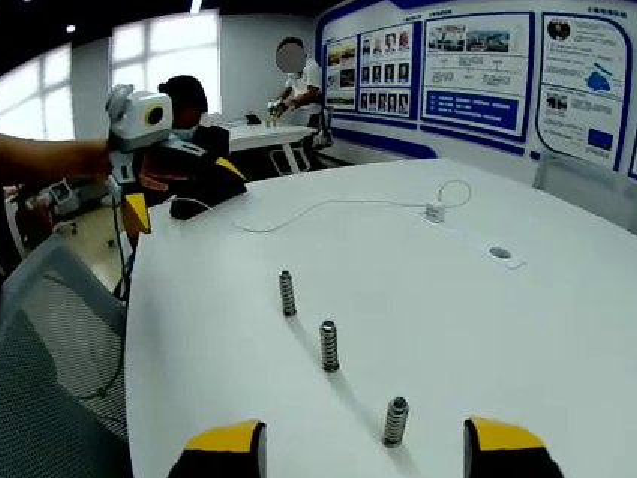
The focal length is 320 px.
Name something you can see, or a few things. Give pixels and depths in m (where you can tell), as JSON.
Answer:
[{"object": "grey mesh chair", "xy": [17, 414]}, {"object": "springs", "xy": [327, 343], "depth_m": 0.280}]

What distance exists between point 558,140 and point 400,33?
78.92 inches

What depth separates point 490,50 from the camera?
1.893 meters

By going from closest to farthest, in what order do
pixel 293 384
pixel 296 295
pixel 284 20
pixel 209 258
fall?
pixel 293 384 → pixel 296 295 → pixel 209 258 → pixel 284 20

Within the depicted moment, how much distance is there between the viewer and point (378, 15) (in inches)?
116.43

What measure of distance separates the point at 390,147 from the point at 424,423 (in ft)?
11.488

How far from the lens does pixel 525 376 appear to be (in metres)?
0.252

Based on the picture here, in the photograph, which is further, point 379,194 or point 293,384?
point 379,194

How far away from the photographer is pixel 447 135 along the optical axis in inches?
102.78

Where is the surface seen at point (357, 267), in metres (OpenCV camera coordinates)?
(0.059, 0.043, 0.474)

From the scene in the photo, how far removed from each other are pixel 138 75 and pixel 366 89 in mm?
3183

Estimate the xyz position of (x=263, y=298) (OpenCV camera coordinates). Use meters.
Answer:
(-0.075, 0.078, 0.414)

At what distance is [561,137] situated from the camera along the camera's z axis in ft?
5.248

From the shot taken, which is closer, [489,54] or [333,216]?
[333,216]

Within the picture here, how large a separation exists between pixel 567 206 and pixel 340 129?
12.695ft

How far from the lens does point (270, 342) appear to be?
33.6 centimetres

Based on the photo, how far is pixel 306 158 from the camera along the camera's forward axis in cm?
271.3

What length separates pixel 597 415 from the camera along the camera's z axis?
0.182 m
